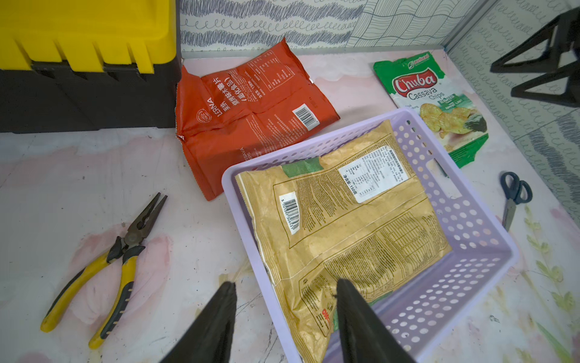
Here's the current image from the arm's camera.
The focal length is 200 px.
[request] how much do i slide the jaws over and up or down so they're lined up on the orange-red bag at (246, 110)
Give it in cm.
[reply] Left 6.7 cm, up 2.7 cm
[request] How far is the orange-red bag at (246, 110) from where the picture was taken, in cm?
[reply] 34.2 cm
